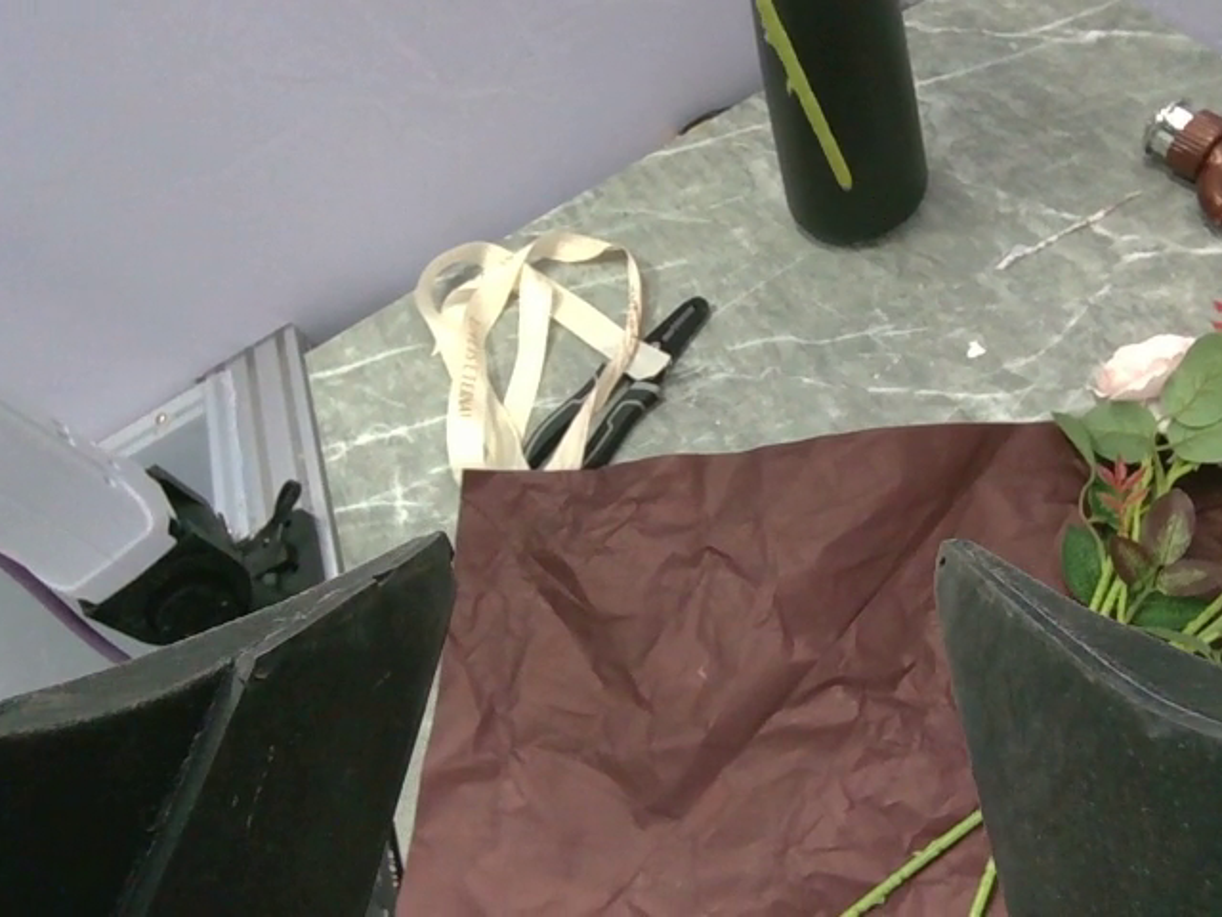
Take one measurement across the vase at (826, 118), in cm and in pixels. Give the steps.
Physical size ≈ 9.0 cm
Edges: (771, 127), (917, 105)
Size in pixels = √((917 − 771)² + (127 − 105)²) = 148 px
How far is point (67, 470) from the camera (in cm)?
37.9
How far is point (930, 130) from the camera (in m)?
0.61
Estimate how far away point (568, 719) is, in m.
0.46
